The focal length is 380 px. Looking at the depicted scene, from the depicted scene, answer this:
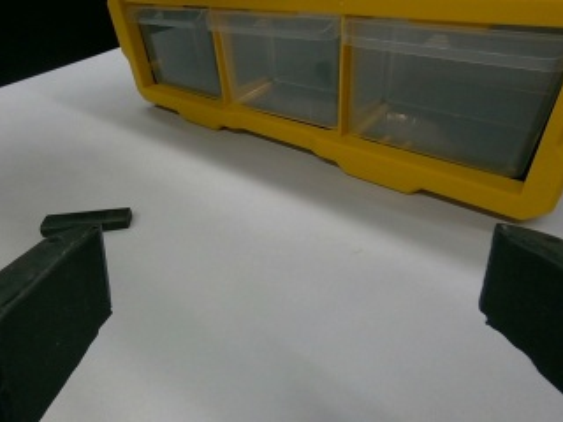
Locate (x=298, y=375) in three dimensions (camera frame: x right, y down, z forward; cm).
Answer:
(0.7, 7.2, 16.7)

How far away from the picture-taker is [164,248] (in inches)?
9.33

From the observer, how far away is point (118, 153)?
1.120 feet

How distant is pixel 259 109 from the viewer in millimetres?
330

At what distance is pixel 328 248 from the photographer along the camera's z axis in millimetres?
228

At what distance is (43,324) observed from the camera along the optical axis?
0.207ft

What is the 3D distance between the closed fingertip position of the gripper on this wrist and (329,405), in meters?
0.086

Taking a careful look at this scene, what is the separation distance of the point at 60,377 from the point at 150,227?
0.628 feet

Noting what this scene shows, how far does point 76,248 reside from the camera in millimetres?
74

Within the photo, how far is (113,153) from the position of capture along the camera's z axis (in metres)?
0.342

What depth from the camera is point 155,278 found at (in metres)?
0.218

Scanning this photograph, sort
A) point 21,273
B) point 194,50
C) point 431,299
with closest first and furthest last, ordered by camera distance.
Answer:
point 21,273
point 431,299
point 194,50

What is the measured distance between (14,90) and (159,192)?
39.6 cm

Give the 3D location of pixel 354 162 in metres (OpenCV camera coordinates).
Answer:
(0.051, -0.034, 0.275)

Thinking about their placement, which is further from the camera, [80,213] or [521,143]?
[80,213]

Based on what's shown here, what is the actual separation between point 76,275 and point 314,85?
24.3cm

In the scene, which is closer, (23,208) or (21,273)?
(21,273)

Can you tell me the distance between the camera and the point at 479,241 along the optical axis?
8.81 inches

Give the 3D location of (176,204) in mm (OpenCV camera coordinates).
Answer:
(-76, -4, 273)

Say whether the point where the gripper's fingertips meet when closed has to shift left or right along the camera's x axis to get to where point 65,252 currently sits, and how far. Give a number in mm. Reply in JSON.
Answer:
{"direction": "left", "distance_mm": 44}

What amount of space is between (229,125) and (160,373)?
23.3cm

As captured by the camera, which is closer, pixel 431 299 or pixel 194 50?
pixel 431 299

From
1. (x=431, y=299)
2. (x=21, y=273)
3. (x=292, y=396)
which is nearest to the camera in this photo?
(x=21, y=273)

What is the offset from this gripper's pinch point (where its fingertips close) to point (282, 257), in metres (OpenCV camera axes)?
(-0.002, 0.021, 0.111)

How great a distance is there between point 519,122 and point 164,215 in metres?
0.222

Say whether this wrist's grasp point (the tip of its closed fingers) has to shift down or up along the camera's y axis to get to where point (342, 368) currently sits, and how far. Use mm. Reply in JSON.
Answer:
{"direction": "down", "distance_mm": 62}

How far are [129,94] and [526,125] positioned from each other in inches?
16.60
